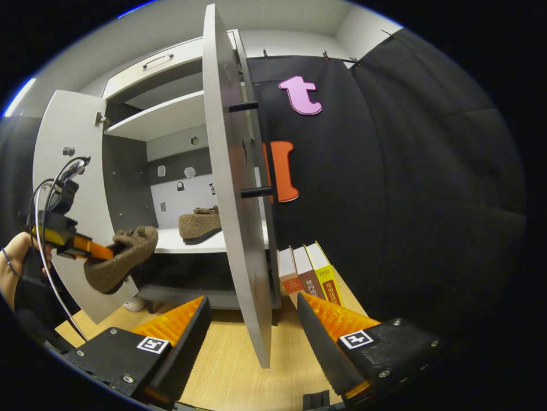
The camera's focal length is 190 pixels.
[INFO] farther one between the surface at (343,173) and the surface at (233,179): the surface at (343,173)
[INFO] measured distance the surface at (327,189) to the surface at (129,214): 33.8 inches
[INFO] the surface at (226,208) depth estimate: 5.7 inches
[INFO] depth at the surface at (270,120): 31.3 inches
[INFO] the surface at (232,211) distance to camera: 5.7 inches
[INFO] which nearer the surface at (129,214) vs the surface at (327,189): the surface at (129,214)
